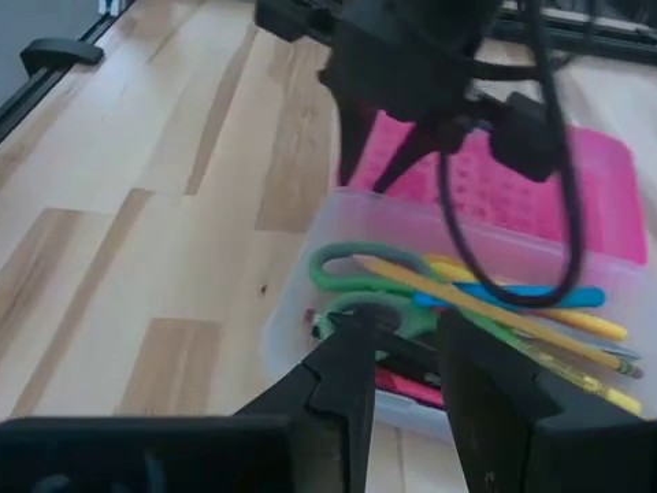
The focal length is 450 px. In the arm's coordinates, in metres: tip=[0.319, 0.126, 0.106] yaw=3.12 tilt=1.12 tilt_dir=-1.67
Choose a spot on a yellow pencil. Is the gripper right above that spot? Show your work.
Yellow pencil: at (444, 292)
Going straight down, the gripper lands at: (340, 480)
Error right in the image ≈ 0.047 m
Error up in the image ≈ 0.087 m
Image right, in the arm's axes = (cos(yaw), sin(yaw)) = (cos(3.12), sin(3.12)) = (-1.000, 0.022)
Image up, in the arm's axes = (-sin(yaw), cos(yaw)) = (-0.022, -1.000)
Move = error right * image right + error up * image up = 0.047 * (-1.000, 0.022) + 0.087 * (-0.022, -1.000) = (-0.049, -0.086) m
Goal = tip + move = (0.319, 0.126) + (-0.049, -0.086) = (0.270, 0.040) m
Distance to move = sqrt((-0.049)^2 + (-0.086)^2) = 0.099 m
Lined up (within 0.02 m)? 0.099 >= 0.02, so no
